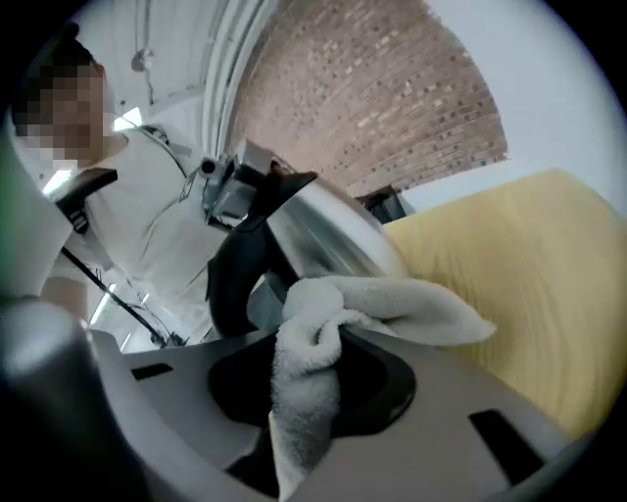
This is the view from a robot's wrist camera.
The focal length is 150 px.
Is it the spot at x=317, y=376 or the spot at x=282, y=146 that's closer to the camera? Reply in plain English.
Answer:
That's the spot at x=317, y=376.
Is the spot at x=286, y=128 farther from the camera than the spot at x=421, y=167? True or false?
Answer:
True
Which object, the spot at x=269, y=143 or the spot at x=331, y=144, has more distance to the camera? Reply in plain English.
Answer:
The spot at x=269, y=143 is deeper.
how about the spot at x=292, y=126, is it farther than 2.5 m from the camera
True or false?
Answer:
False
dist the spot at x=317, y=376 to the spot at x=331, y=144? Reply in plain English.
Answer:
Around 1.69 m.
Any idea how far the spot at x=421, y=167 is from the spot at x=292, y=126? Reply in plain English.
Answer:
That's roughly 1.36 m.
